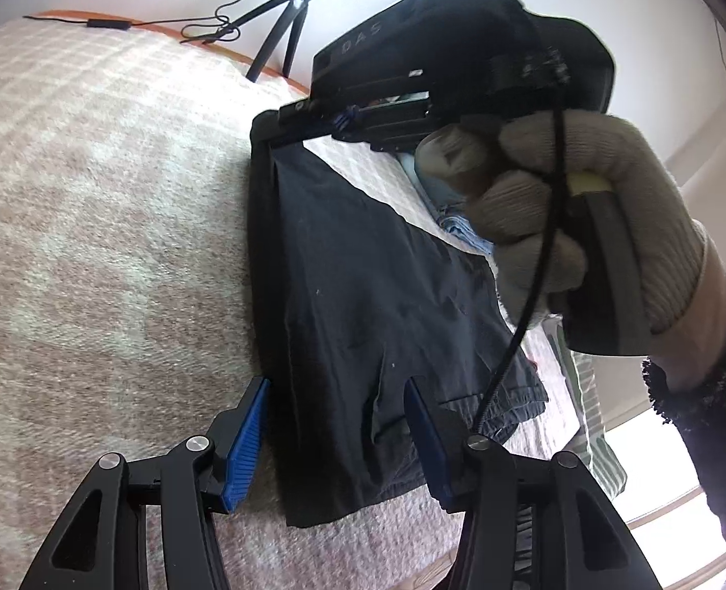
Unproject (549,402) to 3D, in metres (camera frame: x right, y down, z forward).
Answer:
(0.315, 0.175, 0.436)

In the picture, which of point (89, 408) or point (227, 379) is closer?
point (89, 408)

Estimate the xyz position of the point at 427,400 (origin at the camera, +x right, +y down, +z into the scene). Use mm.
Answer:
(21, 34, 97)

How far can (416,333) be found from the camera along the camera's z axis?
22.3 centimetres

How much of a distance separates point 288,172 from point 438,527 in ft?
0.876

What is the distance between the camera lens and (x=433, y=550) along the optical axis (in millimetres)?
141

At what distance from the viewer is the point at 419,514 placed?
0.499 feet

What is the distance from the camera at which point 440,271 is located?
32.0cm

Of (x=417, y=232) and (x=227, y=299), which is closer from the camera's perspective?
(x=227, y=299)

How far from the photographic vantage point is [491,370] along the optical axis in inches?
11.11

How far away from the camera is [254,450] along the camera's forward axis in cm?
8.7

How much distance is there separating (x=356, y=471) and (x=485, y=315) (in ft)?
0.900

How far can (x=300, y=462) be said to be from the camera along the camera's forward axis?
0.381 ft

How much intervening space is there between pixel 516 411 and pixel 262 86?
47.7 centimetres

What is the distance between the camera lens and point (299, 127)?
0.545ft

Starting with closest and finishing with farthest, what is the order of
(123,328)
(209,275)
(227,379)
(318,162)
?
(123,328)
(227,379)
(209,275)
(318,162)

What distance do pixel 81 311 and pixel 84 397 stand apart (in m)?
0.037

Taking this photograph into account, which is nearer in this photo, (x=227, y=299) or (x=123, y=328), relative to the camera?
(x=123, y=328)

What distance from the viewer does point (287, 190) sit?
20.1cm

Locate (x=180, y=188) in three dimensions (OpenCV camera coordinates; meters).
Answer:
(-0.111, -0.066, 0.162)

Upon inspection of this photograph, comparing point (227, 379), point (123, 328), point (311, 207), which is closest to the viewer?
point (123, 328)

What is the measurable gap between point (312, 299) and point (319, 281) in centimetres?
1.9

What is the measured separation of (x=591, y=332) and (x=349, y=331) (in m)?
0.124
